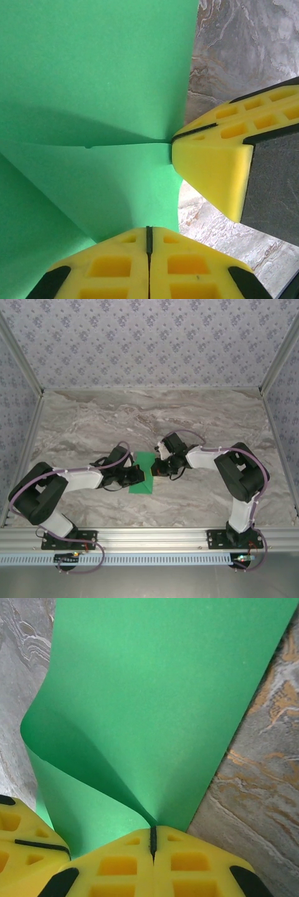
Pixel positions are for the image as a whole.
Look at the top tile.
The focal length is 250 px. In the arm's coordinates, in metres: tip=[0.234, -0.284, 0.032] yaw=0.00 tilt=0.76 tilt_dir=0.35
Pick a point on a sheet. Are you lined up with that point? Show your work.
Sheet: pixel (67, 75)
Spot straight below the gripper: (118, 222)
Gap right in the image ≈ -0.019 m
Gap up in the image ≈ 0.062 m
Image right, in the arm's axes = (cos(yaw), sin(yaw)) = (cos(0.00), sin(0.00)) = (1.000, 0.000)
Image up, in the arm's axes = (-sin(yaw), cos(yaw)) = (0.000, 1.000)
Move = gap right × image right + gap up × image up = -0.019 × (1.000, 0.000) + 0.062 × (0.000, 1.000) = (-0.019, 0.062) m
New position = tip + move = (0.234, -0.284) + (-0.019, 0.062) = (0.215, -0.222) m
Length of the move = √((-0.019)² + 0.062²) = 0.065 m
Lined up (within 0.02 m)? 0.065 ≥ 0.02, so no
